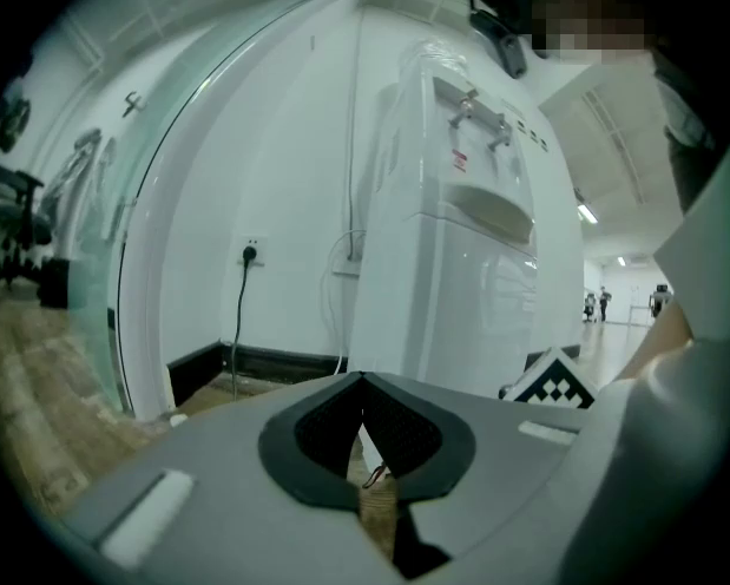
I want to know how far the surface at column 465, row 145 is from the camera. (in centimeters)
about 26 centimeters
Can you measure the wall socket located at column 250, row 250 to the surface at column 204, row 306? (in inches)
about 8 inches
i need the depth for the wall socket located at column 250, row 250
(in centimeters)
about 44 centimeters
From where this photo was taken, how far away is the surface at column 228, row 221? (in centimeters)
about 41 centimeters
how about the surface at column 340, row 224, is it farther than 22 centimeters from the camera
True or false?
true
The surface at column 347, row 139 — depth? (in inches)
about 19 inches
